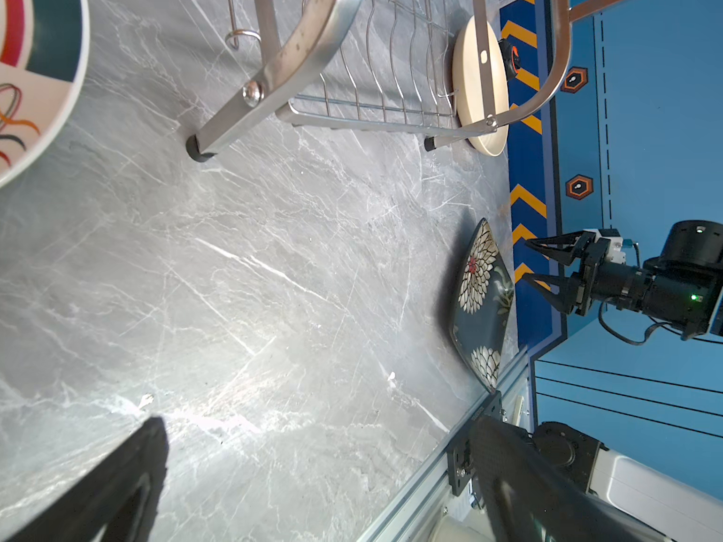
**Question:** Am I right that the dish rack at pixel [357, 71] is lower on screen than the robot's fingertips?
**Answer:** no

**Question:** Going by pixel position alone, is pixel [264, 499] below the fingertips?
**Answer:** yes

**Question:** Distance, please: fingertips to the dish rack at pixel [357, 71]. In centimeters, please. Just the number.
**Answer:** 31.6

